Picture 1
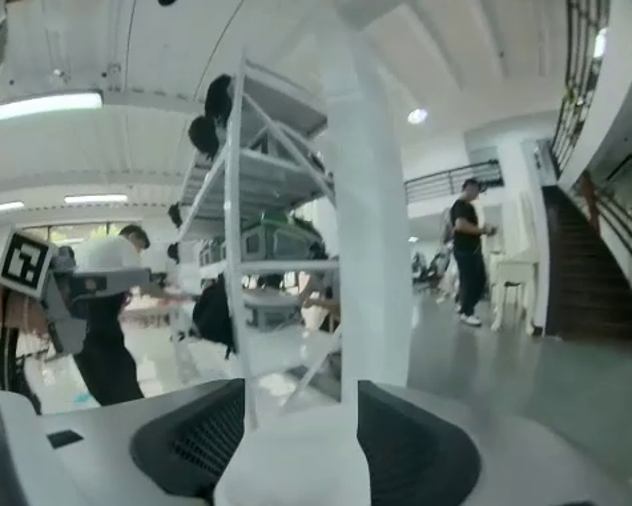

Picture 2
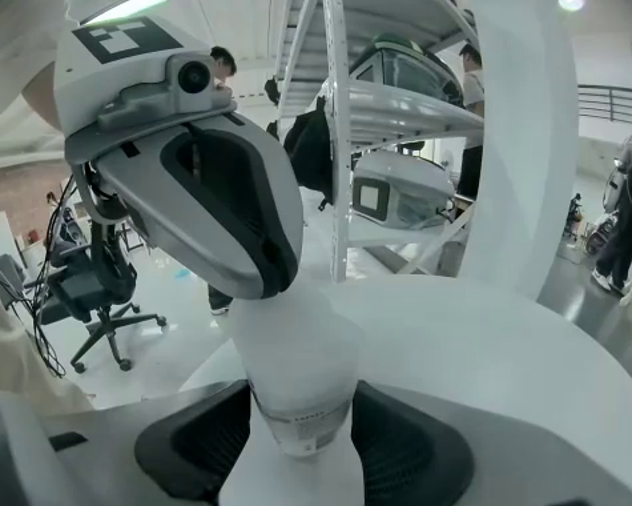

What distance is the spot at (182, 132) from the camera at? Approximately 0.09 metres
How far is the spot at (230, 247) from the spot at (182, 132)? Approximately 0.08 metres
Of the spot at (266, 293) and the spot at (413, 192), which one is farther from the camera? The spot at (413, 192)
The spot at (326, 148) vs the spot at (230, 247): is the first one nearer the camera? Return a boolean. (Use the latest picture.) False
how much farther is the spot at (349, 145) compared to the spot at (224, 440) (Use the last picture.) Approximately 0.38 metres
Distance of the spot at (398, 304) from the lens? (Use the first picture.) Approximately 0.72 metres
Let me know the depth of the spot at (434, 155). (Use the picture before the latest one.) Approximately 3.74 metres
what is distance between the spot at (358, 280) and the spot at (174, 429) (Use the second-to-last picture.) Approximately 0.74 metres
